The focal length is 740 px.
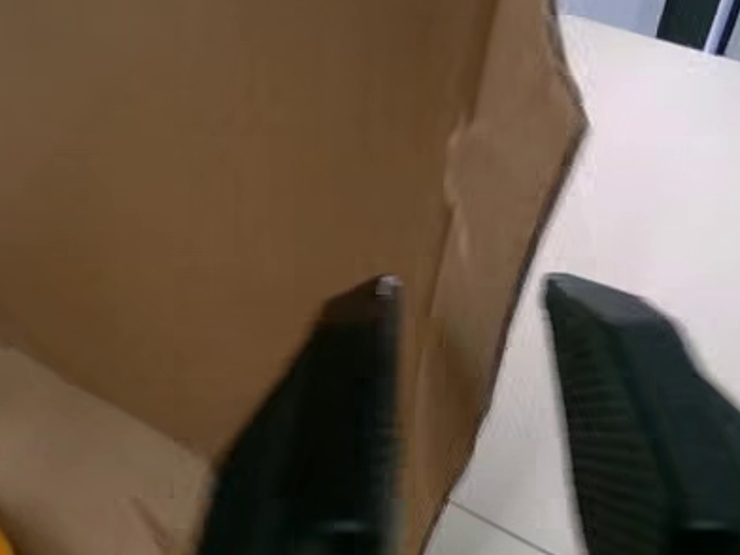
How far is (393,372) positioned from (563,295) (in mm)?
23

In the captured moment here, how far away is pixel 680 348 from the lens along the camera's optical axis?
73 mm

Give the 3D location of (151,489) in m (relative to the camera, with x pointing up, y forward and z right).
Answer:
(-0.064, 0.234, -0.066)

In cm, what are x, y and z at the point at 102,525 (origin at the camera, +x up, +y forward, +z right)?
(-7.4, 23.1, -8.0)

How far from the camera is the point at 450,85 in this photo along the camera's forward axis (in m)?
0.101

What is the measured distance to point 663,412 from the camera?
6.7 centimetres

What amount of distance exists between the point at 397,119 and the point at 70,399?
0.192 meters

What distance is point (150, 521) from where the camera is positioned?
0.228 meters

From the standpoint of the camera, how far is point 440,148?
0.107m

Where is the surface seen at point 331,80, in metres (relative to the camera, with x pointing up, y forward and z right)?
(0.030, 0.112, -0.006)

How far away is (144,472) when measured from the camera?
23.6 cm

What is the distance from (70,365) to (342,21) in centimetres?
18.7

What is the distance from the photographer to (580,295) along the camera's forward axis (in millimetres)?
84

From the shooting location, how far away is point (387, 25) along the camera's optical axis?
100 millimetres

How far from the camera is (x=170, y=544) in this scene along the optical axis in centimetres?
22.5
